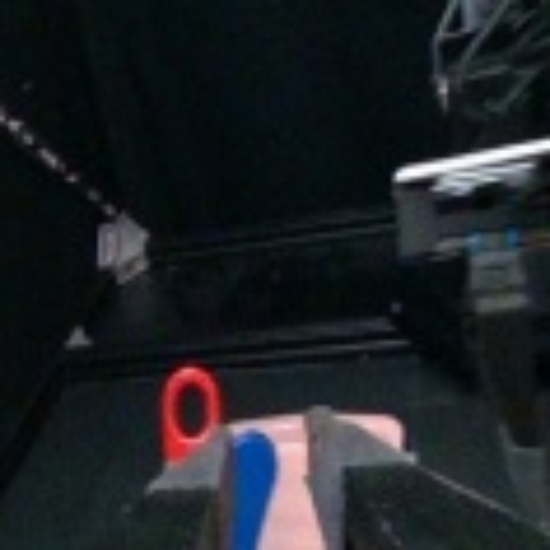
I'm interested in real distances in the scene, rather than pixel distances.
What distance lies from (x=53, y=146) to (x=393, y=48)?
0.328 meters

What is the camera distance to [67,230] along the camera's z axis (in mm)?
689

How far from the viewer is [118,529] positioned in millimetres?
99

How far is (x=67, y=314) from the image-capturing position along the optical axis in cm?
67.9

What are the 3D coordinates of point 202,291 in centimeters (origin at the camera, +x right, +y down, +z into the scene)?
(-7.0, 1.3, 70.8)

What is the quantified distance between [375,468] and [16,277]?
0.556 m

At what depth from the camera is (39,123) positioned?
66.4cm

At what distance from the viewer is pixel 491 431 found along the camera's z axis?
48.9 centimetres

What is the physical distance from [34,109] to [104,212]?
0.112 meters

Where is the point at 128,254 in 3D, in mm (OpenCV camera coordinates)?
(-153, -16, 761)

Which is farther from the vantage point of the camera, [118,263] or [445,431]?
[118,263]

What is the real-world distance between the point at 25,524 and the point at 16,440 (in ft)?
0.225

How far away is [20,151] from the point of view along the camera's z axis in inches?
25.11

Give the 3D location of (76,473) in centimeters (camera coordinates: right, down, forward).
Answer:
(-15.6, 11.7, 56.4)

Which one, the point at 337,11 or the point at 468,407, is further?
the point at 337,11

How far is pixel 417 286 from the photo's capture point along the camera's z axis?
0.618 meters

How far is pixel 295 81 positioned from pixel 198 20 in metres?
0.106

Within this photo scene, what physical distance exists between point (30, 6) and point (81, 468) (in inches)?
12.59

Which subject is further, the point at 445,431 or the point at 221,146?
the point at 221,146

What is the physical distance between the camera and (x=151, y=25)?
0.734m

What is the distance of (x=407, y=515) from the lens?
98 millimetres
